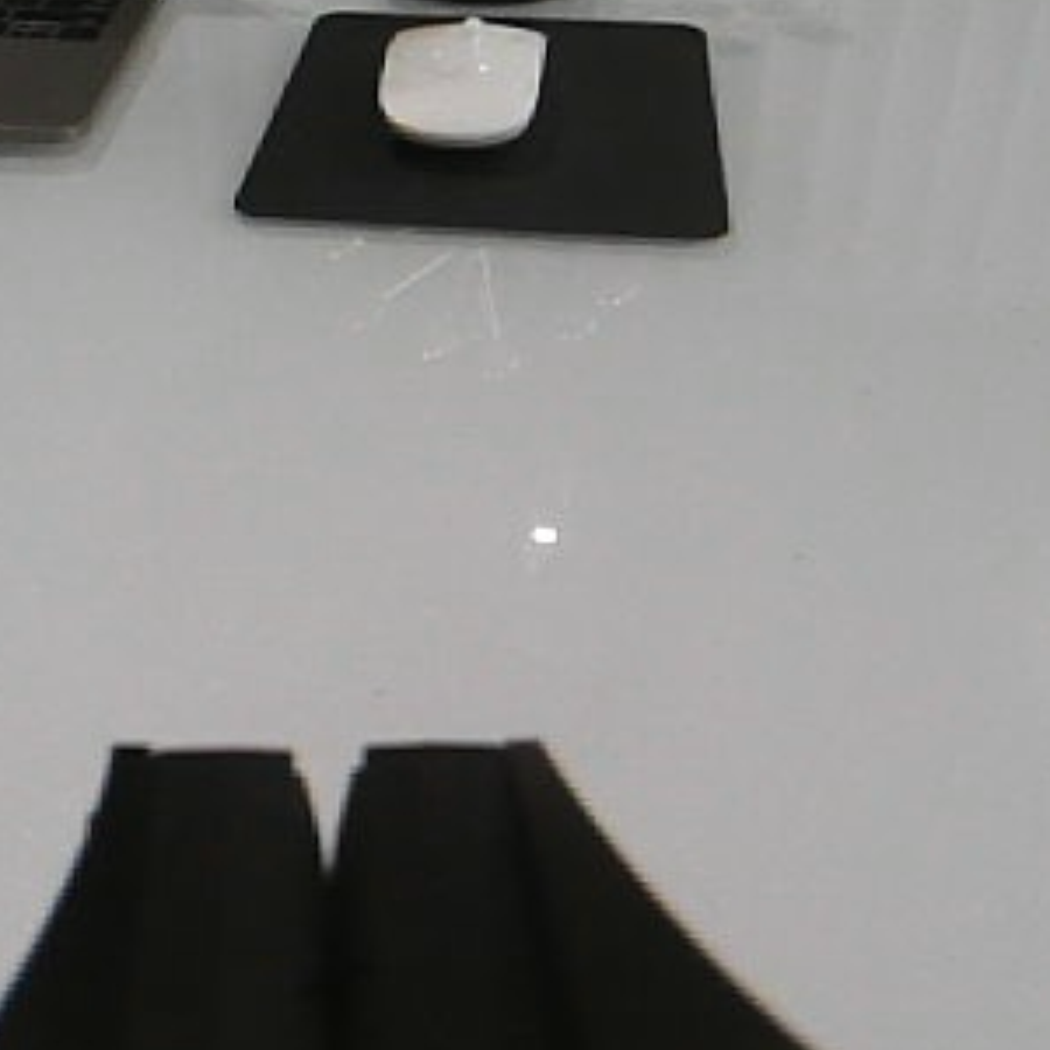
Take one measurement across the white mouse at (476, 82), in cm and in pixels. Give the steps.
True size: about 5.6 cm
Edges: (379, 82), (537, 82)
Size in the image = 537 - 379 = 158 px
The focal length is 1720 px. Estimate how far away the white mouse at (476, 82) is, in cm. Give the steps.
Distance from the camera = focal length * true size / size in the image = 1720 * 5.6 / 158 = 61.0 cm
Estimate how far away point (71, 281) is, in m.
0.539
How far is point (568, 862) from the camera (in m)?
0.097
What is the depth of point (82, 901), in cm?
9.6
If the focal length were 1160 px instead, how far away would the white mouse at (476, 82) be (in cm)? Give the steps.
Distance from the camera = focal length * true size / size in the image = 1160 * 5.6 / 158 = 41.1 cm
